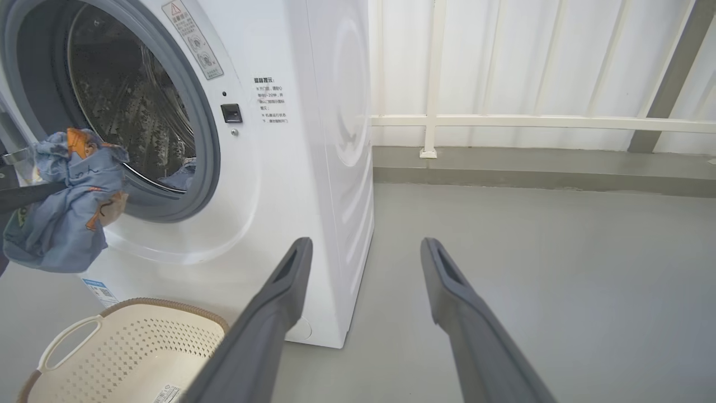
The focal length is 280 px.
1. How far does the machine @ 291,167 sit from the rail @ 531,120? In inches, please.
37.2 inches
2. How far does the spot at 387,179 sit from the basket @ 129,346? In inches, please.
33.5 inches
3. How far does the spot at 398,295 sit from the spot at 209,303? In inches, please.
15.0 inches
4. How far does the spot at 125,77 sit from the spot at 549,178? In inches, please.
47.5 inches
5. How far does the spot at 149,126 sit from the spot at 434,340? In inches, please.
28.5 inches
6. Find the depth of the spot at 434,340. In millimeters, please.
524 millimeters
